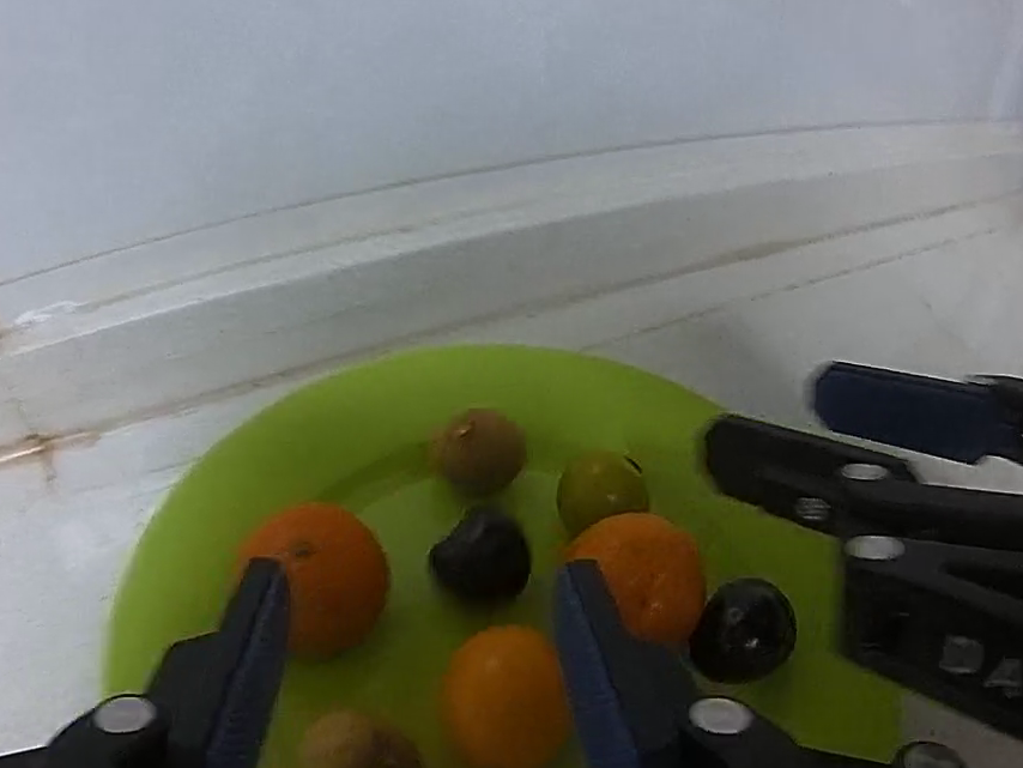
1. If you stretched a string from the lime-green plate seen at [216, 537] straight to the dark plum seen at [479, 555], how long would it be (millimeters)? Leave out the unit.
76
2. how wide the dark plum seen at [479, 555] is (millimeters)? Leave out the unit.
26
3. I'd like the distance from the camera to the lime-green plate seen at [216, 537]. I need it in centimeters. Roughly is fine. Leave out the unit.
20
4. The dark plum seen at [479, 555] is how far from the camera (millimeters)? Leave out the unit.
191
